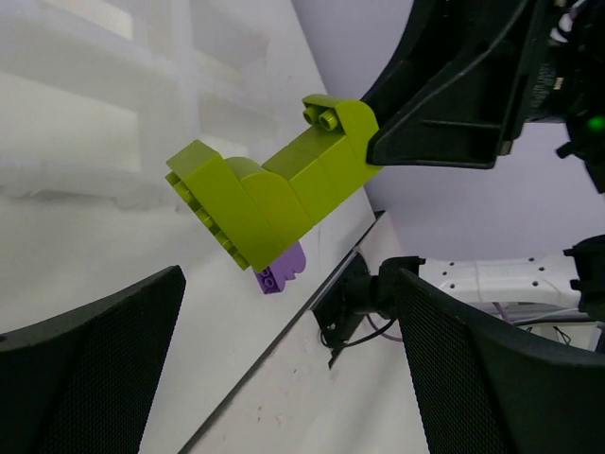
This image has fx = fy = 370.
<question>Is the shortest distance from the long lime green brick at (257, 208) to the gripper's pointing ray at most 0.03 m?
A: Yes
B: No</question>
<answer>A</answer>
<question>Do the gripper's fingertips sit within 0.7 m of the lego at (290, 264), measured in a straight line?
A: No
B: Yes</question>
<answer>B</answer>
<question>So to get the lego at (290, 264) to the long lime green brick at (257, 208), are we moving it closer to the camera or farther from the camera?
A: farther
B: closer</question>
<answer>B</answer>
